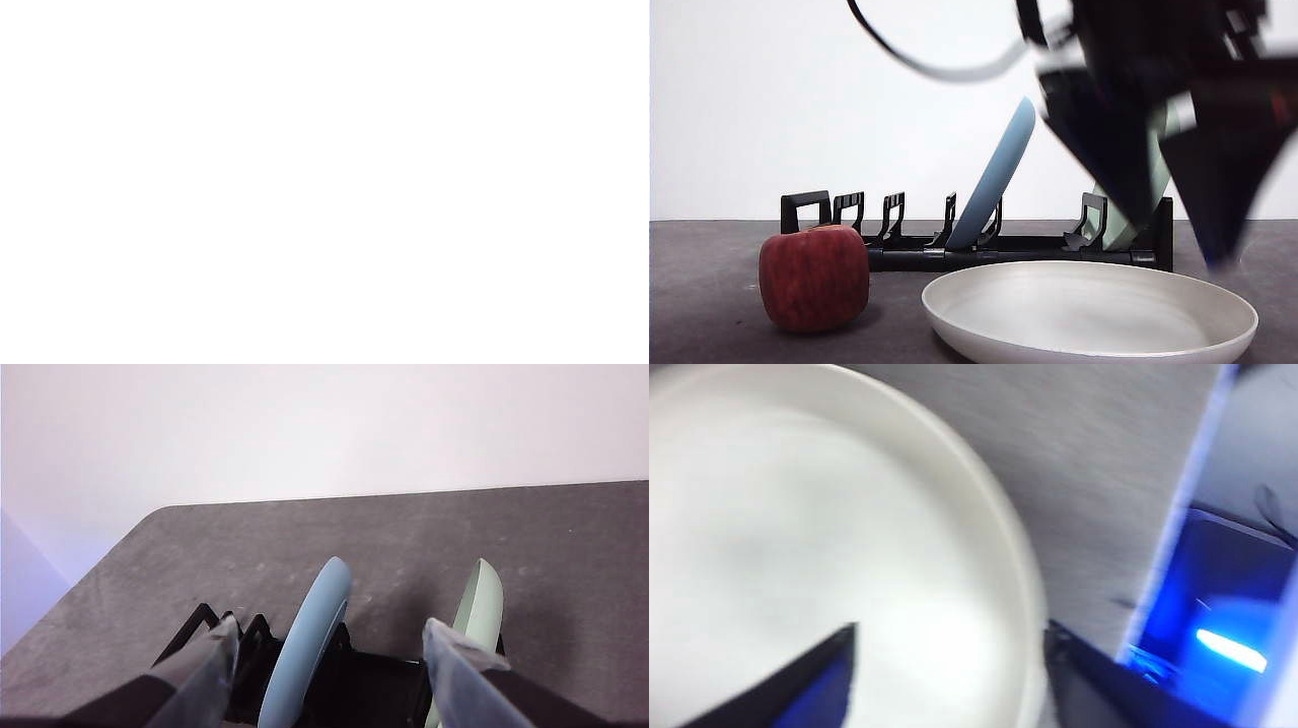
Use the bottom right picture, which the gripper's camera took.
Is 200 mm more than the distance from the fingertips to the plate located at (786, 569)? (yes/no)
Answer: Yes.
